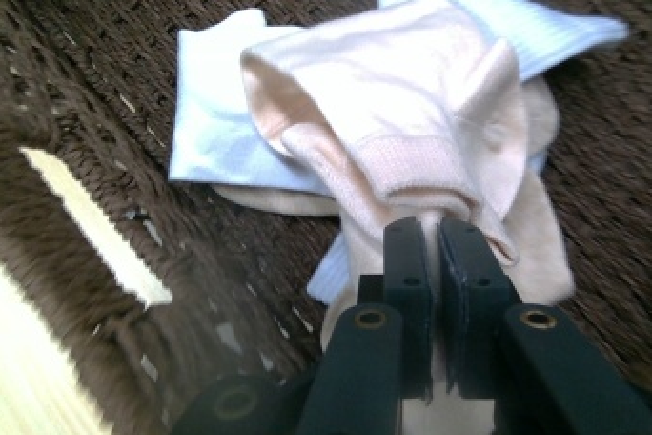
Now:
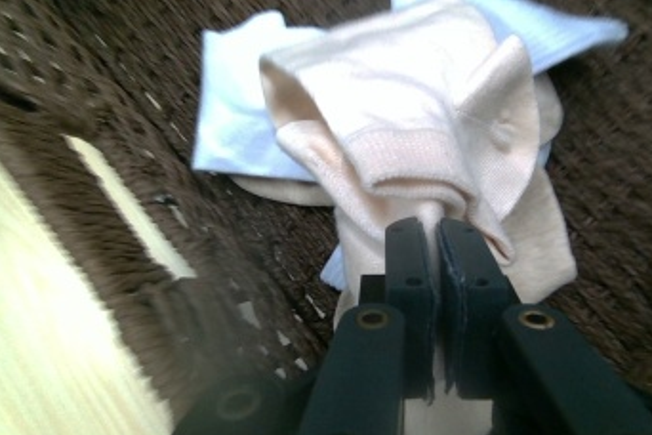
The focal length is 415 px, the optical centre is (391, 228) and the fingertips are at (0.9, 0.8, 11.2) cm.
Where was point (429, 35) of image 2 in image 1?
[423, 38]
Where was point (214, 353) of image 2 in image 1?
[187, 389]
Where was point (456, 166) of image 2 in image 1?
[462, 174]
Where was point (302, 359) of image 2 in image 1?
[285, 380]
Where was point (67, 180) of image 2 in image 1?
[22, 204]
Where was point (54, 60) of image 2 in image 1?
[11, 64]
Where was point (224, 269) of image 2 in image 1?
[202, 289]
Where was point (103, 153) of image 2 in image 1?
[68, 166]
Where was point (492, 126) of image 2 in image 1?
[485, 128]
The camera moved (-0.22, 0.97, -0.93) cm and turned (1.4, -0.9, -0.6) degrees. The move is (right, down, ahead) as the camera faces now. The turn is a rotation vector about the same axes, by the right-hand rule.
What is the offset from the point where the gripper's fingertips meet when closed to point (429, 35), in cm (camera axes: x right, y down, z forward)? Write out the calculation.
In image 1: (423, 38)
Lens distortion: small
With the camera's turn undone = (423, 38) rotated by (-1.4, 0.9, 0.6) degrees = (431, 50)
Shift in y = 50 - 35 = 15 px
Pixels from centre = 50 - 228 = -178 px
Depth = (focal length * move down - pixels from centre * move ahead) / shift = (415 * 0.97 - (-178) * (-0.93)) / 15 = (402.55 - 165.54) / 15 = 237.01 / 15 = 15.8 cm
Right of the camera = (x - centre x) * depth / focal length = (429 - 391) * 15.8 / 415 = 1.4 cm
Down from the camera = (y - centre y) * depth / focal length = (35 - 228) * 15.8 / 415 = -7.3 cm
From the fingertips = (right, down, depth) - fingertips = (1.4, -7.3, 15.8) - (0.9, 0.8, 11.2) = (0.5, -8.1, 4.6) cm
Between the fingers? no
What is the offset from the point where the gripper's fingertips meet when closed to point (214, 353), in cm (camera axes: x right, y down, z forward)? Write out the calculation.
In image 1: (187, 389)
Lens distortion: small
With the camera's turn undone = (187, 389) rotated by (-1.4, 0.9, 0.6) degrees = (191, 397)
Shift in y = 397 - 353 = 44 px
Pixels from centre = 397 - 228 = 169 px
Depth = (focal length * move down - pixels from centre * move ahead) / shift = (415 * 0.97 - 169 * (-0.93)) / 44 = (402.55 - (-157.17)) / 44 = 559.72 / 44 = 12.7 cm
Right of the camera = (x - centre x) * depth / focal length = (214 - 391) * 12.7 / 415 = -5.4 cm
Down from the camera = (y - centre y) * depth / focal length = (353 - 228) * 12.7 / 415 = 3.8 cm
From the fingertips = (right, down, depth) - fingertips = (-5.4, 3.8, 12.7) - (0.9, 0.8, 11.2) = (-6.3, 3.0, 1.5) cm
Between the fingers? no
